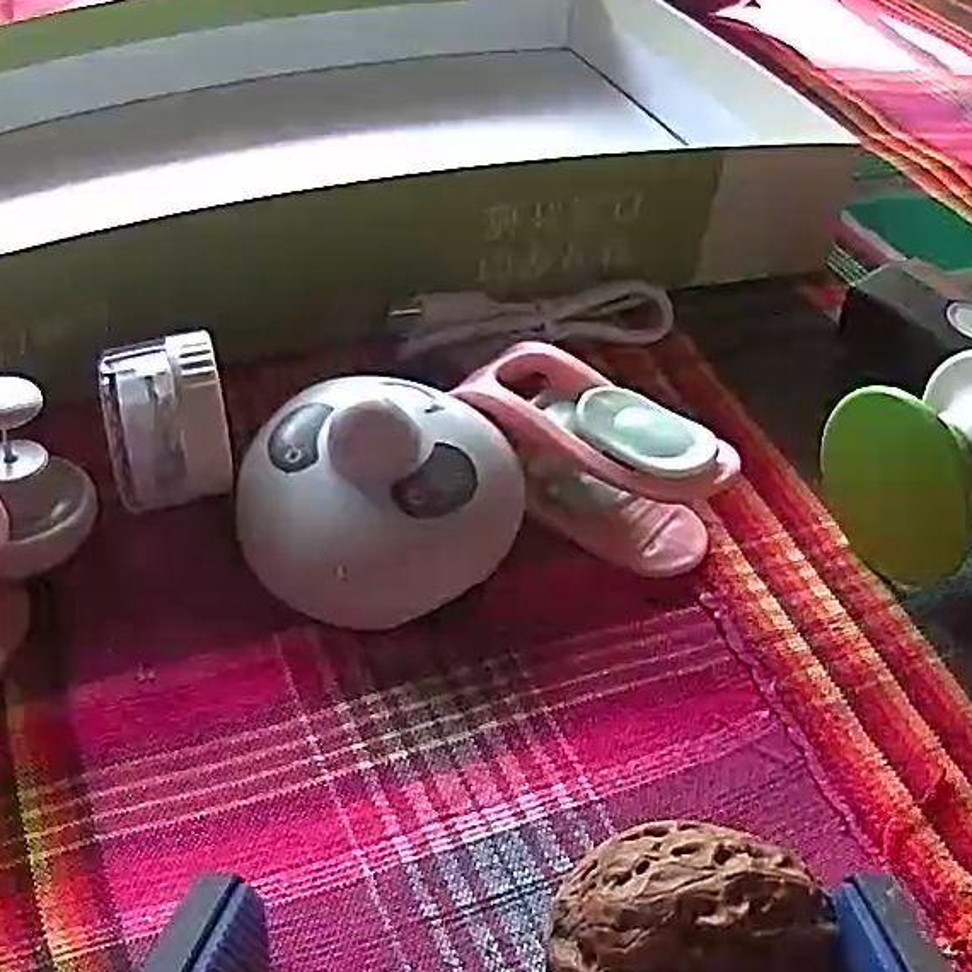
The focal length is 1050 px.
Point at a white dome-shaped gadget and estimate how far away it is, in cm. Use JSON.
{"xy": [374, 498], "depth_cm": 14.8}
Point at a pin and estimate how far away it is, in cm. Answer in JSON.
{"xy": [11, 464], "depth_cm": 14.4}
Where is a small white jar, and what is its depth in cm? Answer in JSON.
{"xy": [164, 413], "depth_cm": 14.9}
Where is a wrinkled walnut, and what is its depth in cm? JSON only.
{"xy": [689, 942], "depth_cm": 10.3}
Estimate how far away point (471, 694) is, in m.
0.149
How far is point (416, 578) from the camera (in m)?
0.148
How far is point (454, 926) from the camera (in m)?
0.127
